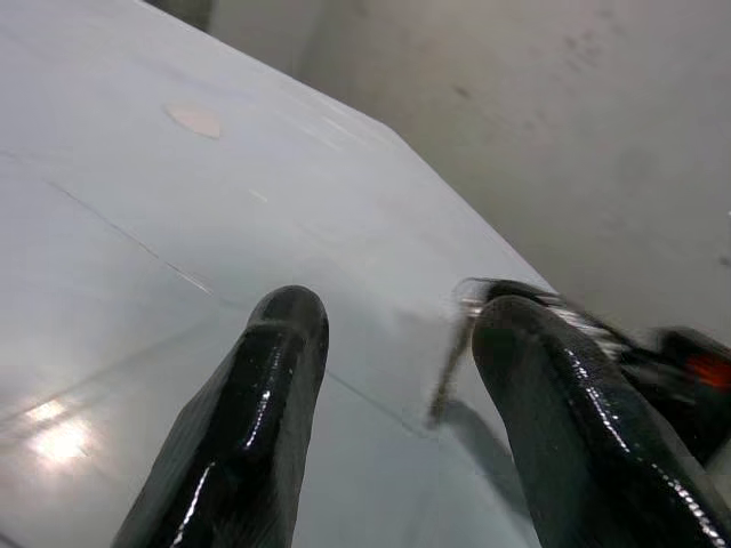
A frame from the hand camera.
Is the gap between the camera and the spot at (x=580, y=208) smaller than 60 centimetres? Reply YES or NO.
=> NO
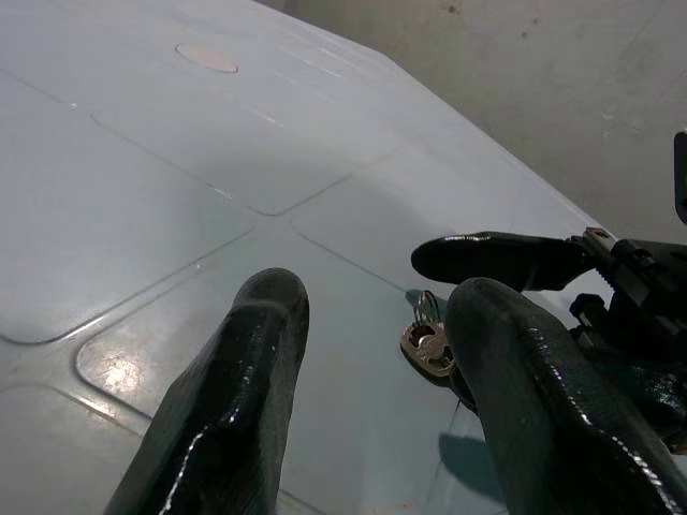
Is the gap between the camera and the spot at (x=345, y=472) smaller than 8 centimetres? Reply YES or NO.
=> NO
